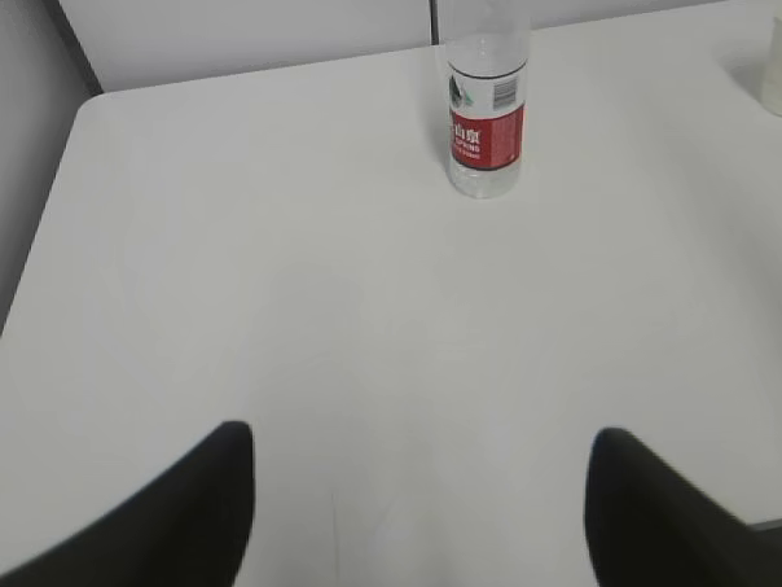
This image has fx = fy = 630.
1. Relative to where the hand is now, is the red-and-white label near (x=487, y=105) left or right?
right
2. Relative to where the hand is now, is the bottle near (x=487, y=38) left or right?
right
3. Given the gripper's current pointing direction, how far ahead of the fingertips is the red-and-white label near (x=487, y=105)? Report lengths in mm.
400 mm
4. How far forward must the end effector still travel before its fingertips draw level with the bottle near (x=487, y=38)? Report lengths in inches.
15.0 in
